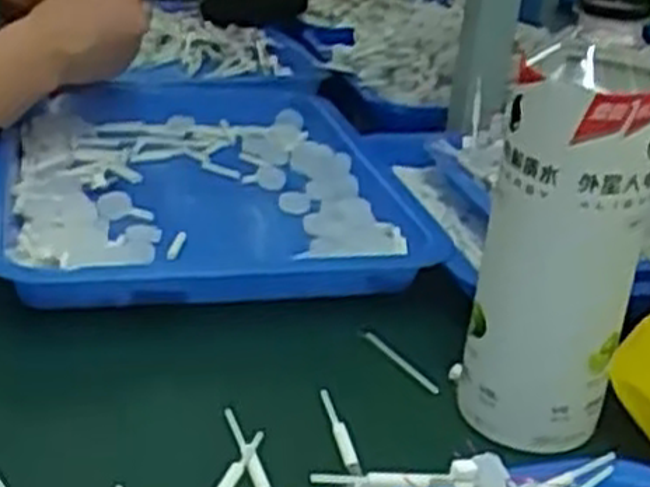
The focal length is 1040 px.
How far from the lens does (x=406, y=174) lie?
75.6 centimetres

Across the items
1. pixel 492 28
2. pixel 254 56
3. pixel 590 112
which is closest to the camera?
pixel 590 112

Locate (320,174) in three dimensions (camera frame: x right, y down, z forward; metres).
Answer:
(-0.003, -0.050, 0.742)

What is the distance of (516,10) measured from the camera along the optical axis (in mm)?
839

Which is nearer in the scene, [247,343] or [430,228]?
[247,343]

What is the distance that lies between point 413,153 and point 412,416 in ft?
0.994

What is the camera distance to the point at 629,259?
447 millimetres

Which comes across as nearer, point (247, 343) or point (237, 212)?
point (247, 343)

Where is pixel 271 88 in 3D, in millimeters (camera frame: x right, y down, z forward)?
(-46, -131, 879)

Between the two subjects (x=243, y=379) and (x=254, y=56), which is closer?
(x=243, y=379)

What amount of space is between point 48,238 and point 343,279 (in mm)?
170

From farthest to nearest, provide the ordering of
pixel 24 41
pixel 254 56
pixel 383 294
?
pixel 254 56 → pixel 24 41 → pixel 383 294

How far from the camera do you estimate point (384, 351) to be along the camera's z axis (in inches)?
21.79

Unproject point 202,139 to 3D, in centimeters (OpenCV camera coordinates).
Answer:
(-9.6, -8.2, 81.1)

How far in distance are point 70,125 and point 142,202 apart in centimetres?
13.5

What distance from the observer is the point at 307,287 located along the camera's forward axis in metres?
0.590

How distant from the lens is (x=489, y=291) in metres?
0.475

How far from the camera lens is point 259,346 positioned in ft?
1.806

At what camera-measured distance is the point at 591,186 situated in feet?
1.387

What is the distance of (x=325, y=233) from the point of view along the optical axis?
2.119 ft

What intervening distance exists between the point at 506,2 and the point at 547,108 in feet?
1.438

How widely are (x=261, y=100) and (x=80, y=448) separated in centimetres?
38.5

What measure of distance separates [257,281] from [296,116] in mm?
286
